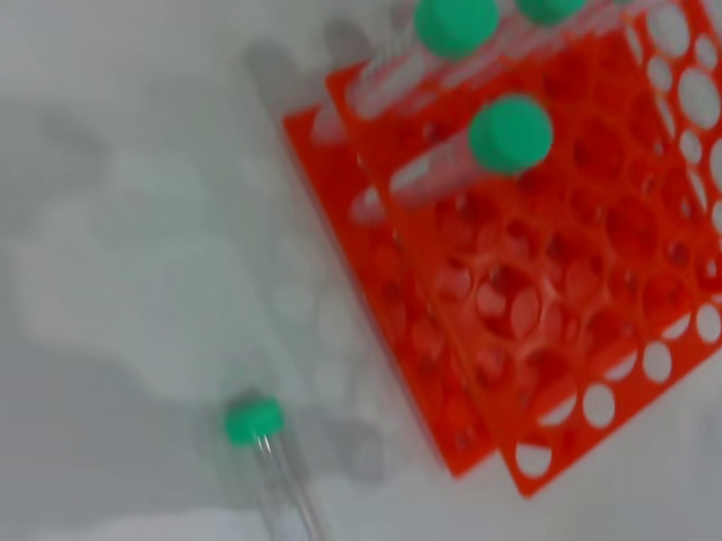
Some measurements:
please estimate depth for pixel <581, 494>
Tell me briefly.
Maybe 331 millimeters.
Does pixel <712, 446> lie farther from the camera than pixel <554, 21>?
yes
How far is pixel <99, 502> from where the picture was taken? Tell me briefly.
240 millimeters.
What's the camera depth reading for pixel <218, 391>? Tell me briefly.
Somewhere near 261 millimeters.
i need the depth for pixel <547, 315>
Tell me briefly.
Close to 270 millimeters.
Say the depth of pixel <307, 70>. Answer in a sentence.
Its depth is about 293 millimeters.
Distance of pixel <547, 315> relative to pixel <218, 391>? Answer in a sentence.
That's roughly 131 millimeters.
